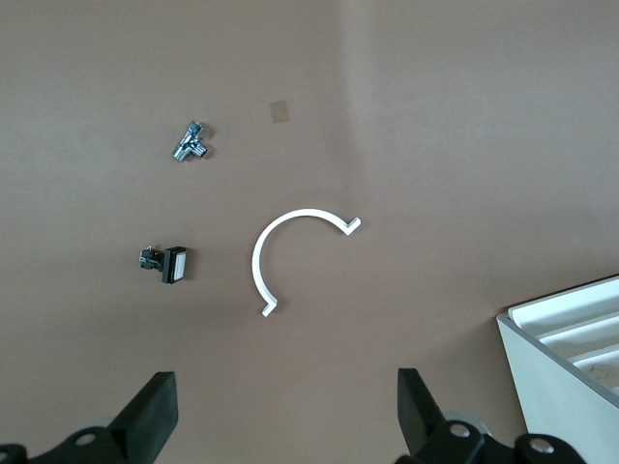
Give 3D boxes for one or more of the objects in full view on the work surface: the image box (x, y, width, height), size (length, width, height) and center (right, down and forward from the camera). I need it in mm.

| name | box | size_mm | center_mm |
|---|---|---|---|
| black electrical connector | [139, 246, 48, 38] | [64, 49, 29] | [-214, 45, 546] |
| white curved plastic part | [251, 209, 110, 108] | [196, 91, 17] | [-26, 24, 548] |

